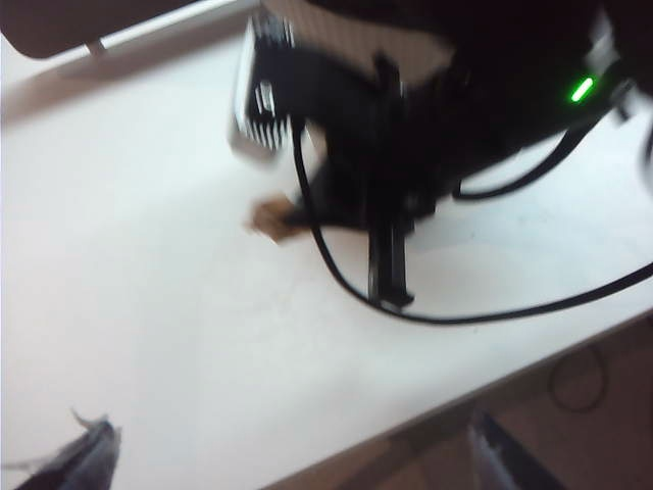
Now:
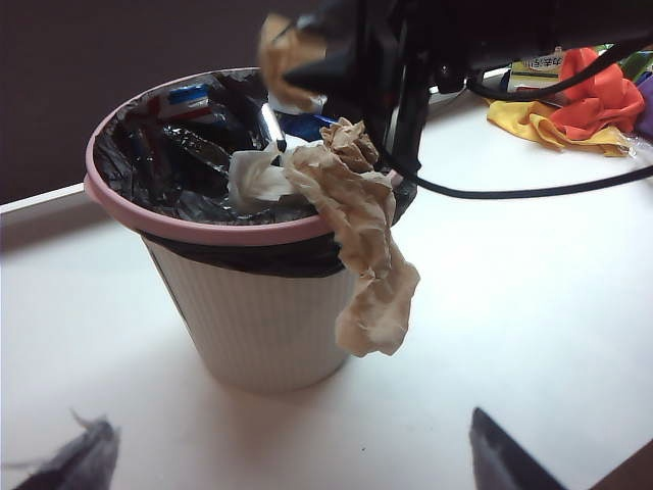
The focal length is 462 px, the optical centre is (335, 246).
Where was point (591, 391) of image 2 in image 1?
out of view
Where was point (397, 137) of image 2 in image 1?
moved
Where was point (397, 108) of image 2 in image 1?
moved
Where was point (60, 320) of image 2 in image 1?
[194, 128]
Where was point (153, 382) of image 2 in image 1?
[278, 179]
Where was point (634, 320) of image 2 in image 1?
out of view
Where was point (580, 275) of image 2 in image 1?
out of view
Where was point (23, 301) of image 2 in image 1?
[161, 114]
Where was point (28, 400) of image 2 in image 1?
[176, 191]
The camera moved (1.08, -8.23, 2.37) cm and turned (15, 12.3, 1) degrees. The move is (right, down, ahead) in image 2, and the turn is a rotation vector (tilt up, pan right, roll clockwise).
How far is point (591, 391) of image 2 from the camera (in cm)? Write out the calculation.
Match in image 1: out of view, so can't triangulate
Estimated depth ~ 49.9 cm
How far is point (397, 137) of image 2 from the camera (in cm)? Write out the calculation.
Match in image 1: it moved, so can't triangulate
Estimated depth ~ 25.7 cm
